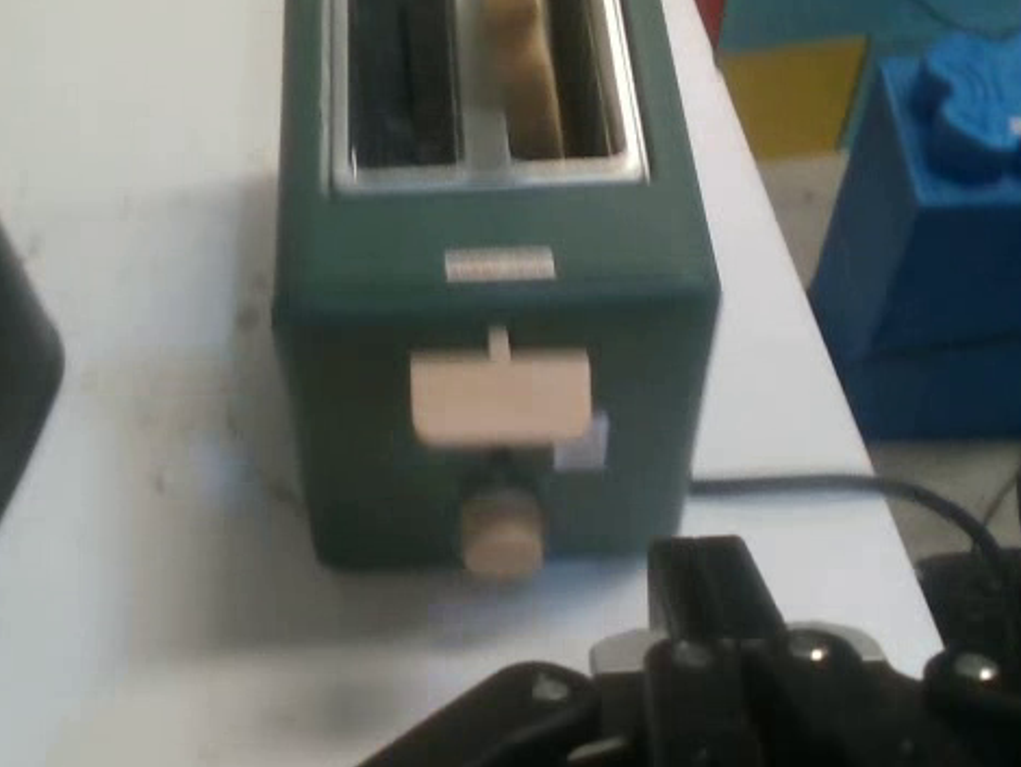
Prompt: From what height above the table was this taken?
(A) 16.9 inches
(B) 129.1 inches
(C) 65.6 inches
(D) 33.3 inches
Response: (A)

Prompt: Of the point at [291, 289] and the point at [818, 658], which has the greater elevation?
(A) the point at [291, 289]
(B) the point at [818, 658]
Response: (B)

